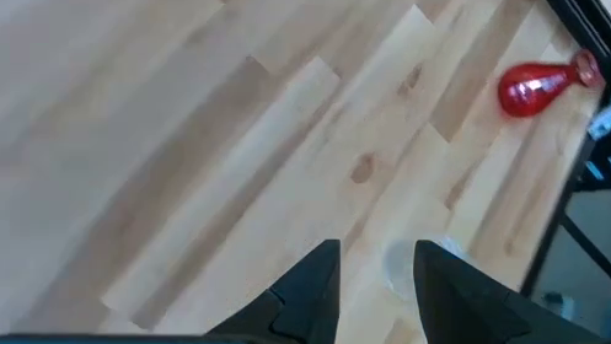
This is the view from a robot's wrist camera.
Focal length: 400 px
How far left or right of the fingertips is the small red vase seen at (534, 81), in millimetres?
207 mm right.
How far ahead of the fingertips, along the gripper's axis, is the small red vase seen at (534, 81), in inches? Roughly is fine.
Approximately 15 in.
